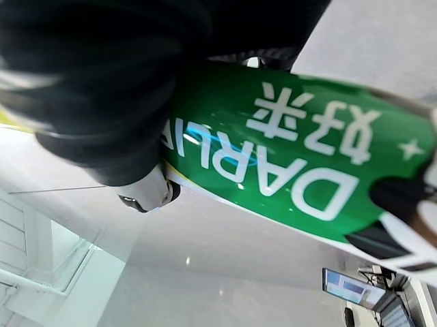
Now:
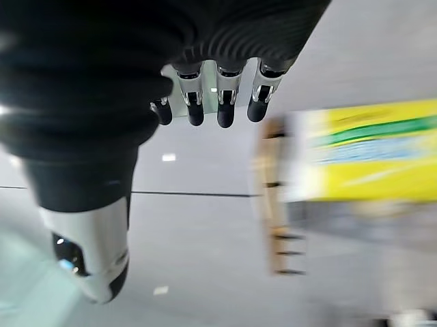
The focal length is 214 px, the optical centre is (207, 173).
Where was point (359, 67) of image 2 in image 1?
[381, 74]
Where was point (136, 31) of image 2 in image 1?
on the gripper
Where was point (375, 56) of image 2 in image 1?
[392, 66]
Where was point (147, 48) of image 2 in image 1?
on the gripper
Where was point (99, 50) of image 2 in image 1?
on the gripper
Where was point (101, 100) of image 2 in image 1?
on the gripper
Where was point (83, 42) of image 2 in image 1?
on the gripper
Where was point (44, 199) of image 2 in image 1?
on the gripper
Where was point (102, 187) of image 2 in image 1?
on the gripper
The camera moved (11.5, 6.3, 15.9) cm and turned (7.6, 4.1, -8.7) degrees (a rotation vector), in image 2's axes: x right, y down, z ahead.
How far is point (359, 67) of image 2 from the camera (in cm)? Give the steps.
Match in image 1: (381, 74)
Lens distortion: small
Without the rotation = (381, 74) rotated by (-7.6, -4.1, 8.7) degrees = (360, 134)
Parallax in y = 134 - 67 = 67 px
Pixels from centre = 134 - 173 = -39 px
Depth = (focal length * move down - pixels from centre * move ahead) / parallax = (214 * 6.3 - (-39) * 15.9) / 67 = (1348.2 - (-620.1)) / 67 = 1968.3 / 67 = 29.4 cm
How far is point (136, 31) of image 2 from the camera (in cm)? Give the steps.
Match in image 1: it moves with the camera, so can't triangulate
Estimated depth ≈ 5.4 cm
